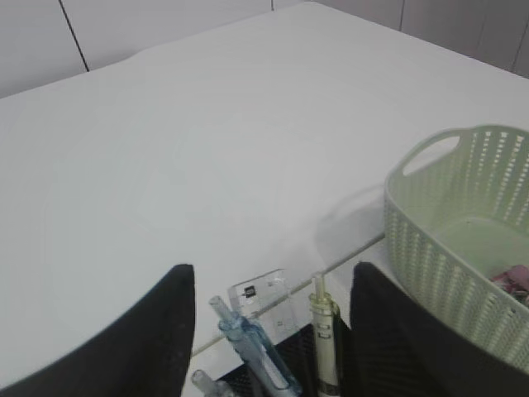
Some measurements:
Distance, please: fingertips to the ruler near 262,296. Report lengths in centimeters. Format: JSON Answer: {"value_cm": 7.1}
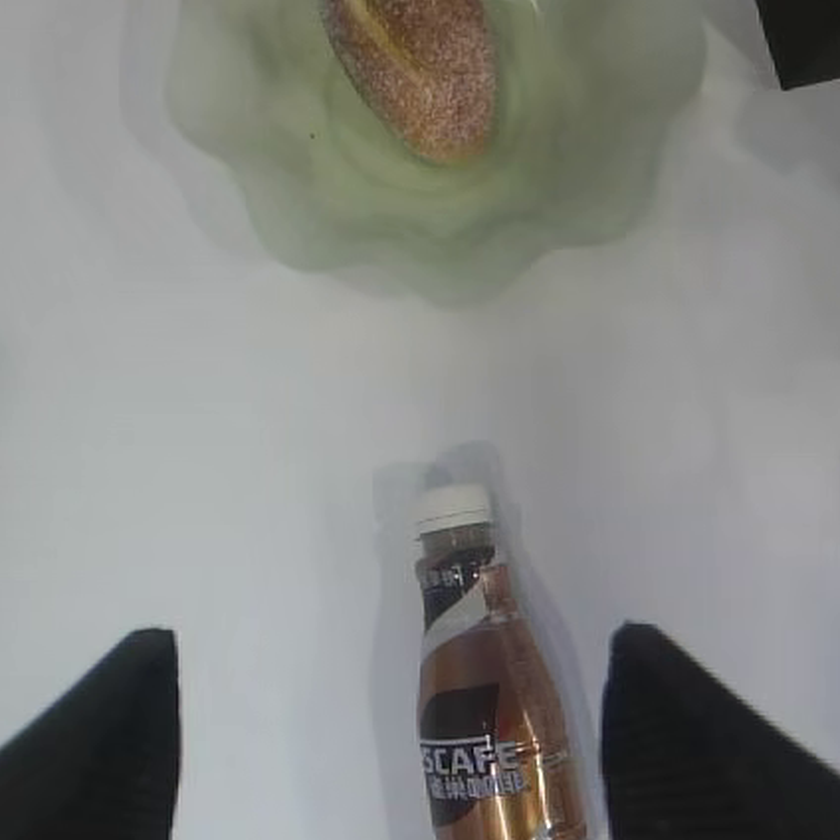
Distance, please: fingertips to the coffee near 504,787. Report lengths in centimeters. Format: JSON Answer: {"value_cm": 25.8}
